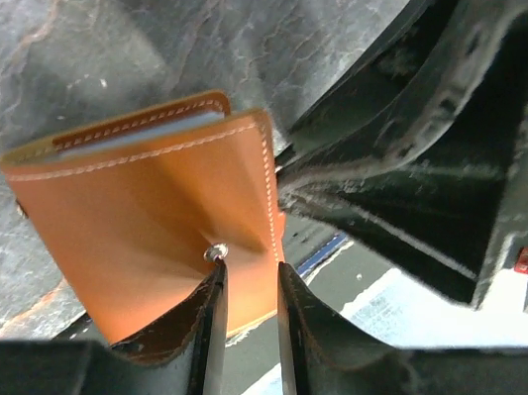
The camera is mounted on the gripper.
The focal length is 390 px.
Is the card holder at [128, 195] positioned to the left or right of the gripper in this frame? For the card holder at [128, 195], it's left.
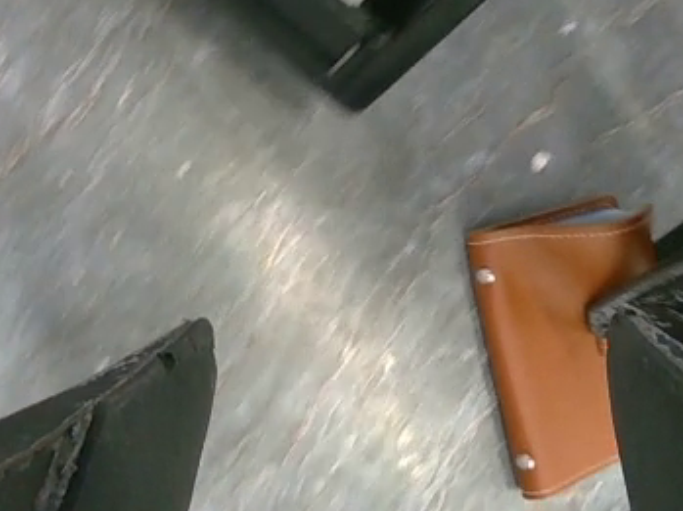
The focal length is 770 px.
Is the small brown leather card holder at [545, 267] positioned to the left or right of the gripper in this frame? For the small brown leather card holder at [545, 267], it's right.
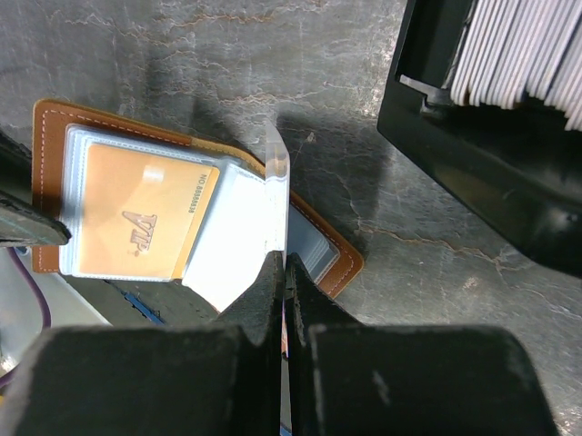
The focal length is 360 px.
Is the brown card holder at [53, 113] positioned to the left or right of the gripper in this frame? For the brown card holder at [53, 113], it's left.
